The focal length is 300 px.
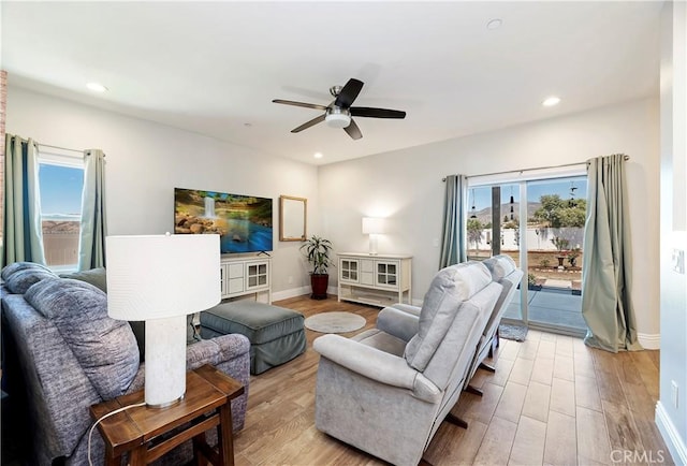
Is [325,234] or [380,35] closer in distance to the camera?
[380,35]

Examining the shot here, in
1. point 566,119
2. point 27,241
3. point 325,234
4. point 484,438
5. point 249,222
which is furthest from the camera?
point 325,234

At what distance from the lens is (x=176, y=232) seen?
3.86 m

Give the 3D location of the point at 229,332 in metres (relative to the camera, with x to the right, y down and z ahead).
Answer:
(-1.08, 0.94, 2.79)

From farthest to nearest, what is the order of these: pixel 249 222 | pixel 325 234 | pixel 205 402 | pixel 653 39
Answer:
1. pixel 325 234
2. pixel 249 222
3. pixel 653 39
4. pixel 205 402

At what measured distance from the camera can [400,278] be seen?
15.3 ft

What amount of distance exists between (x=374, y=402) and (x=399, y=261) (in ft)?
10.6

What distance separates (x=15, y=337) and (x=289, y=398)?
5.39ft

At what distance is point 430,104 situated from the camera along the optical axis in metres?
3.30

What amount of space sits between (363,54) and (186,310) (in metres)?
2.26

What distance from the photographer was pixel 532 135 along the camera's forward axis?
3.85 m

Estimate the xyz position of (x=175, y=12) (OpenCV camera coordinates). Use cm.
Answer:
(-110, -144, 193)

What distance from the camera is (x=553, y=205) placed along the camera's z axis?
3.87m

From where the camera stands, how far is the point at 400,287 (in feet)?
15.3

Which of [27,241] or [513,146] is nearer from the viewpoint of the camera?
[27,241]

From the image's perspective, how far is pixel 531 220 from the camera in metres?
4.00

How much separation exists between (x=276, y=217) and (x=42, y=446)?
426 centimetres

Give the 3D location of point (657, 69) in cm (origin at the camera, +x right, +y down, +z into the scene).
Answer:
(274, -143, 257)

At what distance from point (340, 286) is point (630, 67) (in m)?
4.52

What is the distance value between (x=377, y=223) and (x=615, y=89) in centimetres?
331

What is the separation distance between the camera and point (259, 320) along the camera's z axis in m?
2.71

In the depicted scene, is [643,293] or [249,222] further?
[249,222]

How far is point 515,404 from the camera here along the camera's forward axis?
7.25ft
